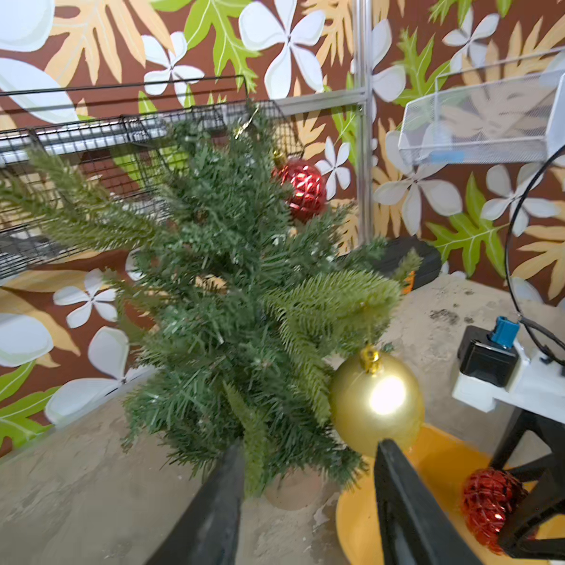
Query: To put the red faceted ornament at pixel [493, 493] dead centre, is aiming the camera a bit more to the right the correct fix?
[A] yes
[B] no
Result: A
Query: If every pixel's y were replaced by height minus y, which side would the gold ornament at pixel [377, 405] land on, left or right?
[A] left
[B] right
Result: B
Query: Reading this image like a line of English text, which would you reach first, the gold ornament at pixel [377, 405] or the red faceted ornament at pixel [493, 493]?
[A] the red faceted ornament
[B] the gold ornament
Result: B
